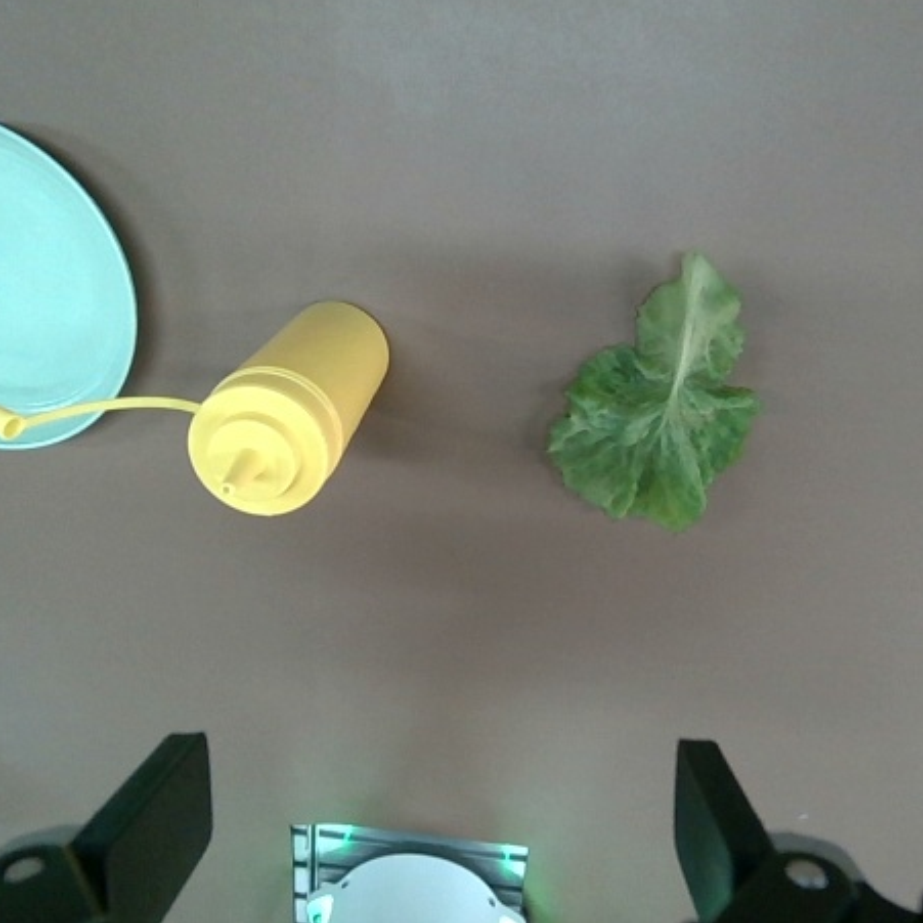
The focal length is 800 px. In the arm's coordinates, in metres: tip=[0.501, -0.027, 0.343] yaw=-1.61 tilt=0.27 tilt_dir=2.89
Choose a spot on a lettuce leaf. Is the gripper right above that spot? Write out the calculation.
Lettuce leaf: at (653, 424)
Spot straight below the gripper: (511, 355)
Error right in the picture ≈ 0.087 m
Error up in the picture ≈ -0.039 m
Picture right, in the arm's axes = (cos(yaw), sin(yaw)) = (cos(-1.61), sin(-1.61)) = (-0.039, -0.999)
Picture up, in the arm's axes = (-sin(yaw), cos(yaw)) = (0.999, -0.039)
Move = error right * picture right + error up * picture up = 0.087 * (-0.039, -0.999) + (-0.039) * (0.999, -0.039) = (-0.042, -0.085) m
Goal = tip + move = (0.501, -0.027) + (-0.042, -0.085) = (0.459, -0.112) m
Distance to move = sqrt((-0.042)^2 + (-0.085)^2) = 0.095 m
Lined up (within 0.02 m)? 0.095 >= 0.02, so no
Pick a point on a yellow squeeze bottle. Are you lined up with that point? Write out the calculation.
Yellow squeeze bottle: at (273, 430)
Spot straight below the gripper: (511, 355)
Error right in the picture ≈ -0.091 m
Error up in the picture ≈ 0.010 m (measured parallel to the ground, though from here the point appears below the landing spot)
Picture right, in the arm's axes = (cos(yaw), sin(yaw)) = (cos(-1.61), sin(-1.61)) = (-0.039, -0.999)
Picture up, in the arm's axes = (-sin(yaw), cos(yaw)) = (0.999, -0.039)
Move = error right * picture right + error up * picture up = -0.091 * (-0.039, -0.999) + 0.010 * (0.999, -0.039) = (0.014, 0.091) m
Goal = tip + move = (0.501, -0.027) + (0.014, 0.091) = (0.515, 0.064) m
Distance to move = sqrt(0.014^2 + 0.091^2) = 0.092 m
Lined up (within 0.02 m)? 0.092 >= 0.02, so no
